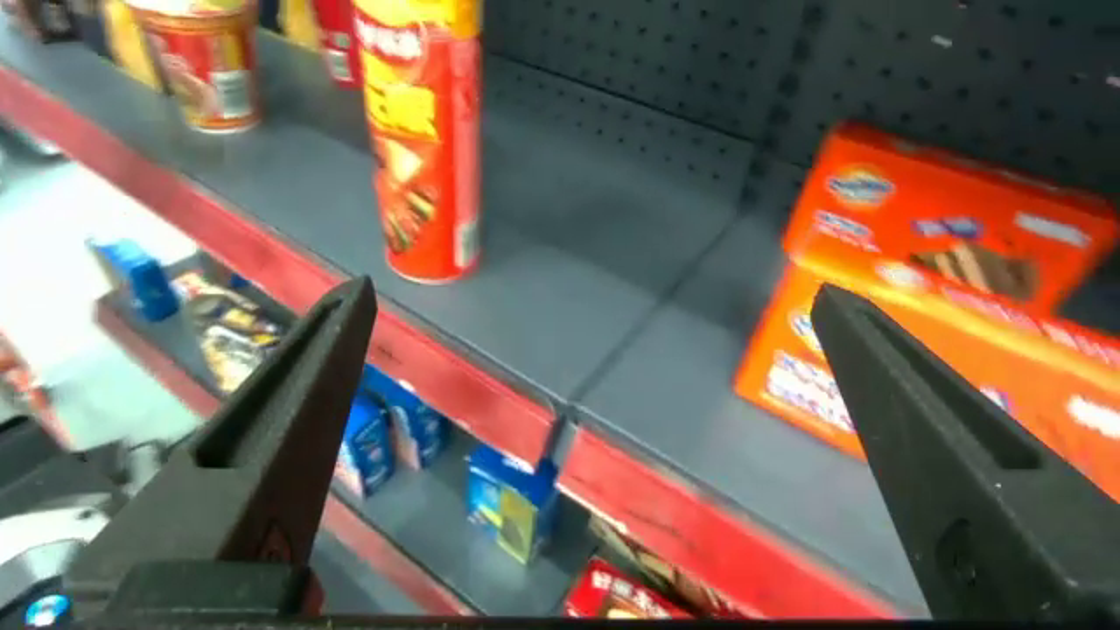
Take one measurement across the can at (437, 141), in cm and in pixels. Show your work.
Physical size ≈ 6.5 cm
Opposite edges: (371, 141), (480, 141)
Size in pixels = 480 − 371 = 109 px
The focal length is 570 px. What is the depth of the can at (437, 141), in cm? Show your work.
Distance from the camera = focal length × physical size ÷ size in pixels = 570 × 6.5 ÷ 109 = 34.0 cm
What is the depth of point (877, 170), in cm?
44.4
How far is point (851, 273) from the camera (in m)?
0.271
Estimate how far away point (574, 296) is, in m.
0.397
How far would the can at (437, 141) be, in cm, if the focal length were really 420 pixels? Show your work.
Distance from the camera = focal length × physical size ÷ size in pixels = 420 × 6.5 ÷ 109 = 25.0 cm
